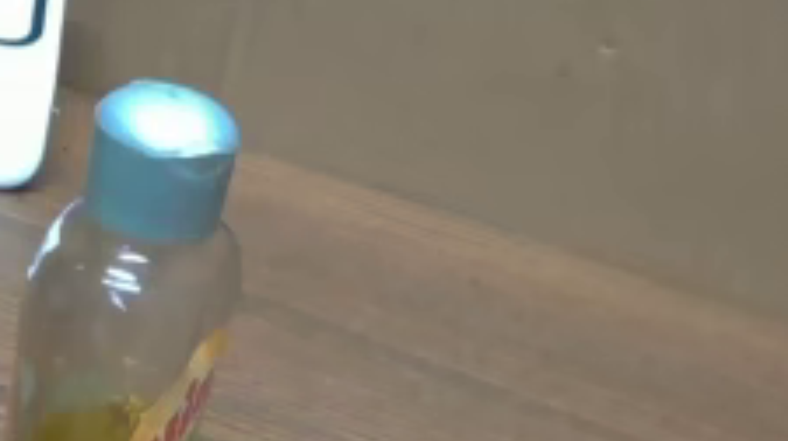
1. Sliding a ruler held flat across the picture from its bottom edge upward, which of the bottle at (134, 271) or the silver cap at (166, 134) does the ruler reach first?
the bottle
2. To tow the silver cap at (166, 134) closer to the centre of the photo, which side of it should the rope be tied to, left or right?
right
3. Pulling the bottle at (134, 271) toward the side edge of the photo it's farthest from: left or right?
right
